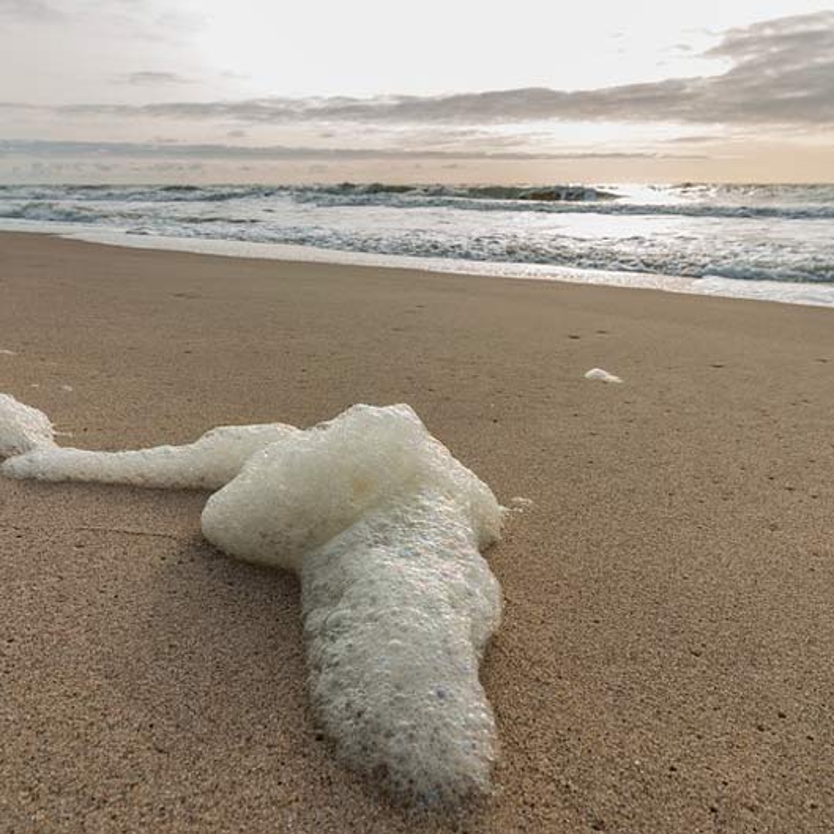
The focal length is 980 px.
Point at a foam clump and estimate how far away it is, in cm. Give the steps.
Pixel: (380, 588)
Opposite edges: (323, 424), (456, 800)
Apparent size = √((456 - 323)² + (800 - 424)²) = 399 px
True size ≈ 30.0 cm
Distance = focal length × true size / apparent size = 980 × 30.0 / 399 = 73.7 cm
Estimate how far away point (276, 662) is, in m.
0.664
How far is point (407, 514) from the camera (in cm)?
80.1
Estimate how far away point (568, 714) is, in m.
0.639
